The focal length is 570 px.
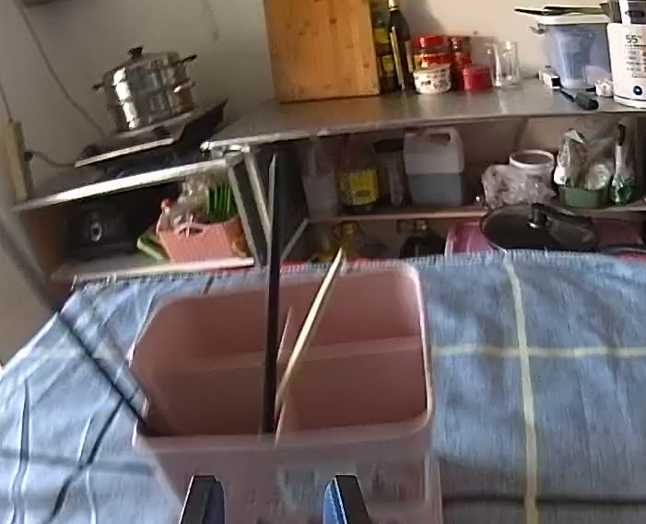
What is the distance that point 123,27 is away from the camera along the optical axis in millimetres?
1674

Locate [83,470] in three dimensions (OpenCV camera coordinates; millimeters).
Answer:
(-188, 160, 395)

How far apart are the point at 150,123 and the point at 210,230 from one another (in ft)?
1.143

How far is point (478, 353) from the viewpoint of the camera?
1.462 feet

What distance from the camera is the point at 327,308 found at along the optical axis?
0.317 meters

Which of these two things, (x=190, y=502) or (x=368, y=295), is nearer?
(x=190, y=502)

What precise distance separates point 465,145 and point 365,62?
1.192 ft

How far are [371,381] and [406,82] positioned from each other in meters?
1.381

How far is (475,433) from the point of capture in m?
0.364

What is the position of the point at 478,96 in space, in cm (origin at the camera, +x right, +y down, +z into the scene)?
(38.5, -41.6, 132.8)

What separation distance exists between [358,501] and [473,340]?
378 millimetres

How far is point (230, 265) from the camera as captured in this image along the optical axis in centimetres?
143.6

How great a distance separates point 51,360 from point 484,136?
1.344 metres

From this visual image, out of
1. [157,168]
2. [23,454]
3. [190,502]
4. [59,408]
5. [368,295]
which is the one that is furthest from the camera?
[157,168]

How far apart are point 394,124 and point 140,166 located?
2.126 ft

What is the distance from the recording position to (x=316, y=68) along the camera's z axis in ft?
5.110

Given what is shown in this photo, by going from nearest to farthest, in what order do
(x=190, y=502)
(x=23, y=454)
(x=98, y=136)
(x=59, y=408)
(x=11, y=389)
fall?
(x=190, y=502), (x=23, y=454), (x=59, y=408), (x=11, y=389), (x=98, y=136)

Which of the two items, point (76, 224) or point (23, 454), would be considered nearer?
point (23, 454)

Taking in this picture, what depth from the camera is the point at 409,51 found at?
4.885ft

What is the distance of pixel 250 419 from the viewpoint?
11.51 inches

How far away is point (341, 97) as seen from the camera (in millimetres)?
1566

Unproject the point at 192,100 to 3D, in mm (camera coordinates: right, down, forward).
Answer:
(-353, -458, 1514)

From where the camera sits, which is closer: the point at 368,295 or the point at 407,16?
the point at 368,295
